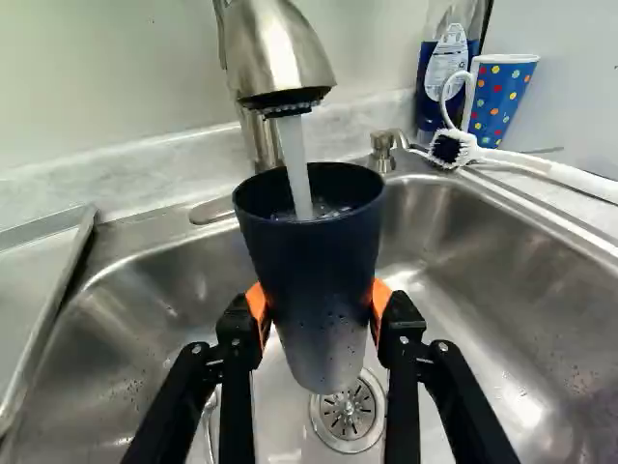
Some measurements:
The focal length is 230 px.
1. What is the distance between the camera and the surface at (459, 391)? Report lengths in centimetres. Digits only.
9.7
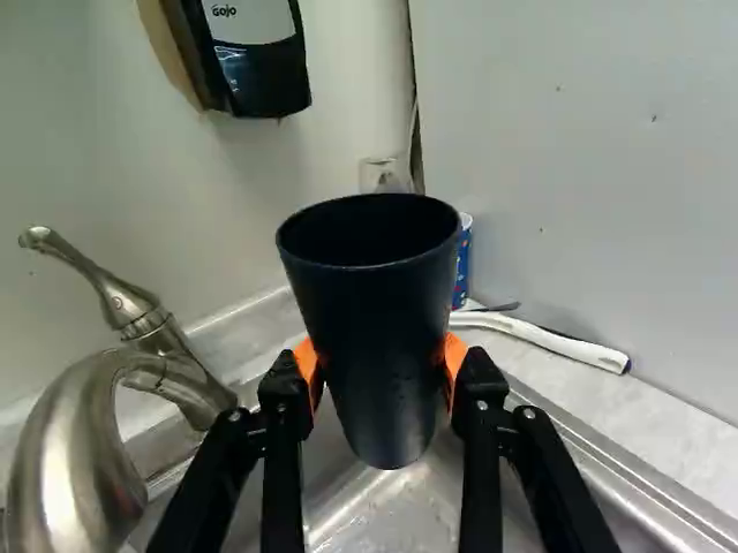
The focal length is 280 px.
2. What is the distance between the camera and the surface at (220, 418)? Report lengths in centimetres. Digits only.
11.8
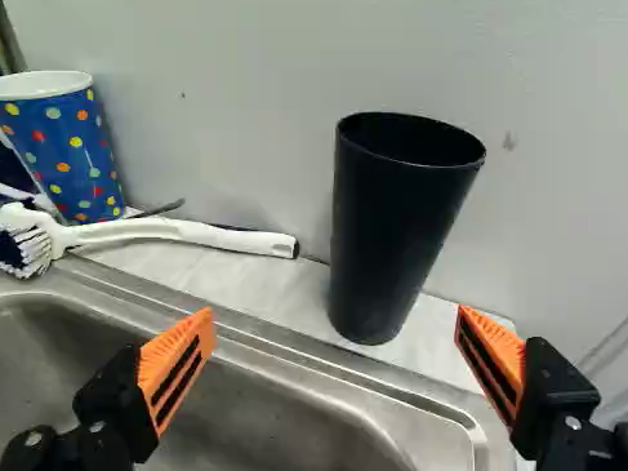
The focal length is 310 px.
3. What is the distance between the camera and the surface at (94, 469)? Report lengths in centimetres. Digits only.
9.3
